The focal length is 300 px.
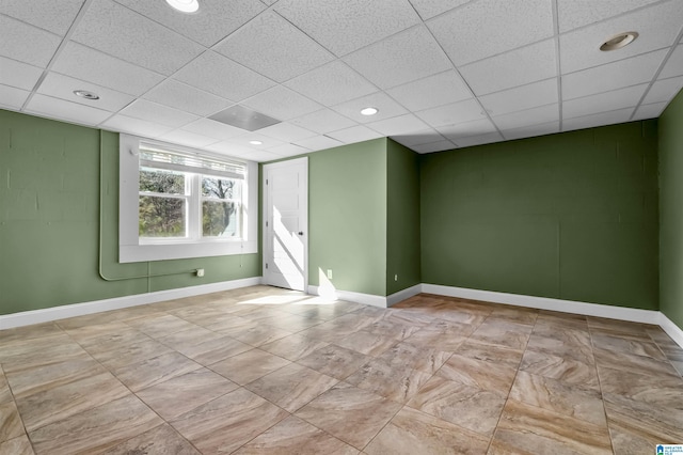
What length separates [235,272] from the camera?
581cm

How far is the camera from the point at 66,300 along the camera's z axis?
3914 mm

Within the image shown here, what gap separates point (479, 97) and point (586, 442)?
9.63 ft

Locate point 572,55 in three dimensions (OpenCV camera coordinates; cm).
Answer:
(181, -135, 234)

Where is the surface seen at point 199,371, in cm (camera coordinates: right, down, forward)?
(-118, 119, 248)

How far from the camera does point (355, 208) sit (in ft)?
15.8

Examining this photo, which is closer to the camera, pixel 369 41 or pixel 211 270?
pixel 369 41

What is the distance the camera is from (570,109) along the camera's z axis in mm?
3414

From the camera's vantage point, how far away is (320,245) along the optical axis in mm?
5219

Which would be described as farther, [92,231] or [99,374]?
[92,231]

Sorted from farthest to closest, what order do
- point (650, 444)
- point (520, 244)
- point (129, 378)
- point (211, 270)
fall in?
point (211, 270), point (520, 244), point (129, 378), point (650, 444)

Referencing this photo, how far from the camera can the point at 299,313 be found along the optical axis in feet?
13.5

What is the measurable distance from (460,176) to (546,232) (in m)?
1.54

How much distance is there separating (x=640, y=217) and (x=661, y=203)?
0.81 feet

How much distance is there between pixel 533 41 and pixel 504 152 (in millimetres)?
2809

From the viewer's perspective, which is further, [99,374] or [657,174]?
[657,174]

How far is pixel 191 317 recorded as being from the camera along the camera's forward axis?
3.93 meters

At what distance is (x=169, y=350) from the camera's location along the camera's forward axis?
9.45ft

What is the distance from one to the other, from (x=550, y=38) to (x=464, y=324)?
298 centimetres

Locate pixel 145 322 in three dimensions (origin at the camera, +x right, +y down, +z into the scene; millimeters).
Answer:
(-2460, 1187, 3750)

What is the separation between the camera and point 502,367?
2.54m

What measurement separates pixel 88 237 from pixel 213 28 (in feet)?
11.9

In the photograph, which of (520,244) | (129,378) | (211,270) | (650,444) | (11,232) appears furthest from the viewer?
(211,270)
